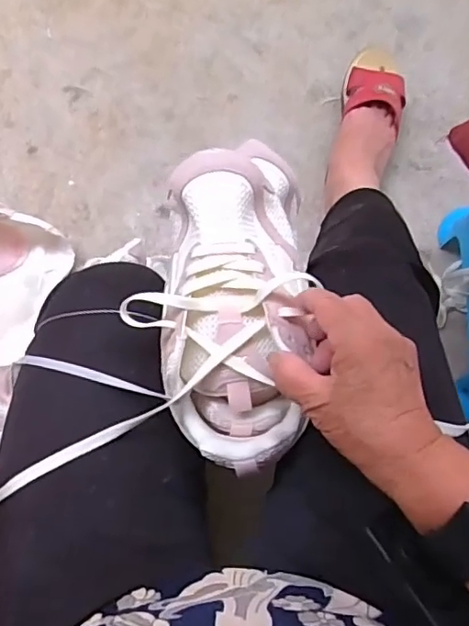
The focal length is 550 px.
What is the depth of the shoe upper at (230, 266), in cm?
40.8
